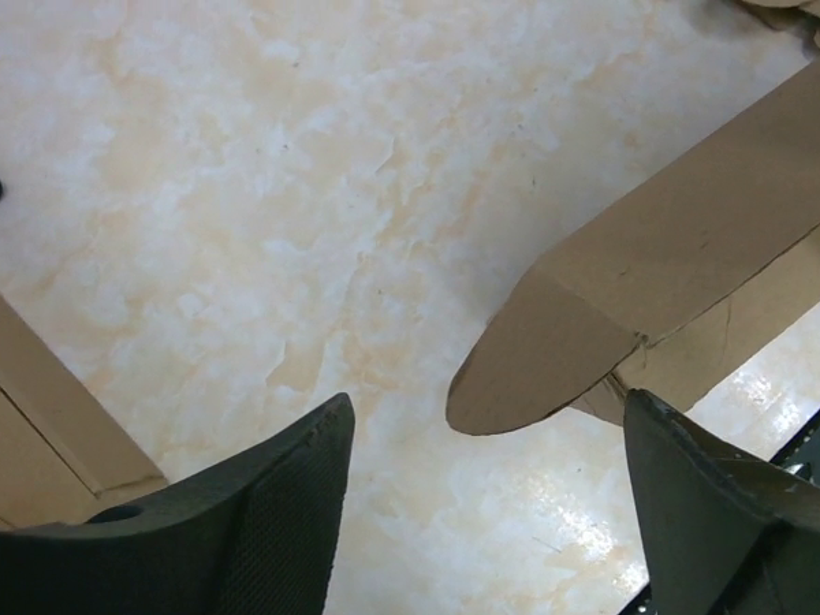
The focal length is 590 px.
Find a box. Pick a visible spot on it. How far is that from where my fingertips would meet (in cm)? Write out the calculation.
Where the fingertips would meet: at (492, 405), depth ≈ 14.9 cm
Box: at (653, 301), depth ≈ 15.1 cm
Ahead = object depth - fingertip depth = 15.1 - 14.9 = 0.2 cm
Right of the fingertips ≈ 4.1 cm
Down from the fingertips ≈ -2.6 cm
Total distance = √(ahead² + right² + down²) = √(0.2² + 4.1² + (-2.6)²) = 4.9 cm
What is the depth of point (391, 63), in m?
0.39
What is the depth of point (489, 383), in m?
0.17
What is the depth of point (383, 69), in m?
0.39
